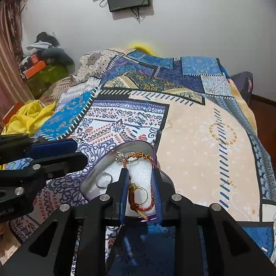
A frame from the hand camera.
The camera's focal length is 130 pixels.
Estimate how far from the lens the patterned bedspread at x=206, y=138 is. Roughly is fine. Roughly 19 cm.
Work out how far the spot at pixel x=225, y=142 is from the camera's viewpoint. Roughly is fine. Roughly 17 cm.
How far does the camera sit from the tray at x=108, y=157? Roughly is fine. Roughly 16 cm.
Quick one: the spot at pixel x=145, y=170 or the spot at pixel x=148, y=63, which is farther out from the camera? The spot at pixel x=148, y=63.
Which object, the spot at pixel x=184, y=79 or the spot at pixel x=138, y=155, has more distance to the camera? The spot at pixel x=184, y=79.
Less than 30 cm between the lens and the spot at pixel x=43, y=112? Nope.
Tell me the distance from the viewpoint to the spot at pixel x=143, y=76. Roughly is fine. Roughly 31 cm.
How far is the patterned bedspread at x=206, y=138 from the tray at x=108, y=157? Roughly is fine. Roughly 15 cm.
